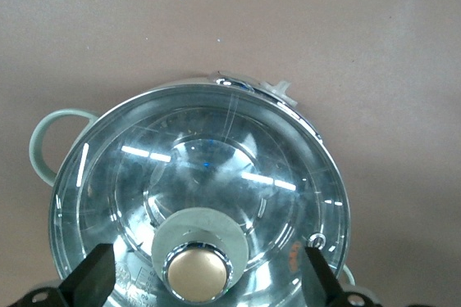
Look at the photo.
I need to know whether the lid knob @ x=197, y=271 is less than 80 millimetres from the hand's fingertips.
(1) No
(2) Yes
(2)
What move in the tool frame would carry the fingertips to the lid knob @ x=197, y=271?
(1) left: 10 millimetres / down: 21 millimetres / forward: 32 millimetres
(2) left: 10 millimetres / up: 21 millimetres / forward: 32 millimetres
(1)
